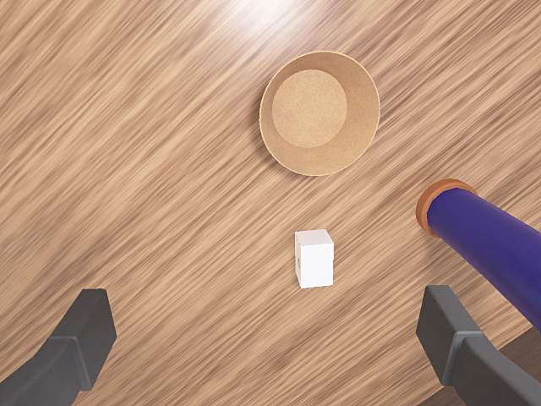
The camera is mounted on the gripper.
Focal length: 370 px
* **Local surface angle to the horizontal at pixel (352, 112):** 70 deg
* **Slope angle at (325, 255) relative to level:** 0 deg
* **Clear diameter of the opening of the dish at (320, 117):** 139 mm
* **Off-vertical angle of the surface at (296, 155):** 20 deg
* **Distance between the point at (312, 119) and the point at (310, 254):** 181 mm
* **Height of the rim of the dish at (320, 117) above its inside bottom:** 56 mm
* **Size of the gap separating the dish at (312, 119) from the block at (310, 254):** 105 mm
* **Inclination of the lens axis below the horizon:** 67 deg
